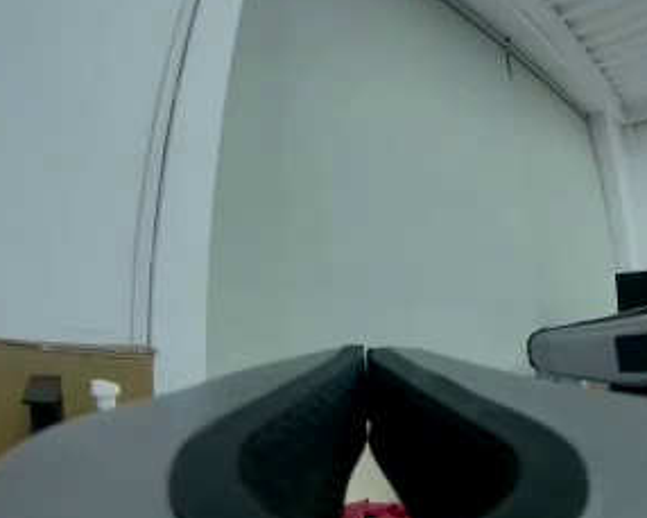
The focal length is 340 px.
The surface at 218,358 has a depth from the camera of 0.83 m.
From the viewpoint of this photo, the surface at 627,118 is 2.99 m away.
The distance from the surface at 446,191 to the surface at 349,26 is 0.79 m.
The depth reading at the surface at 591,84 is 2.37 m.
